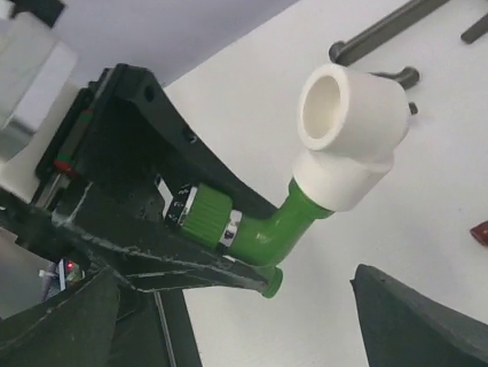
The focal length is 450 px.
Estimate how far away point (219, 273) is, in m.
0.240
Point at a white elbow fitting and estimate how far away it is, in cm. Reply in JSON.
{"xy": [352, 112], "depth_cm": 16.0}
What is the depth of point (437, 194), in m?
0.414
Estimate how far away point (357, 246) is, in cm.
42.5
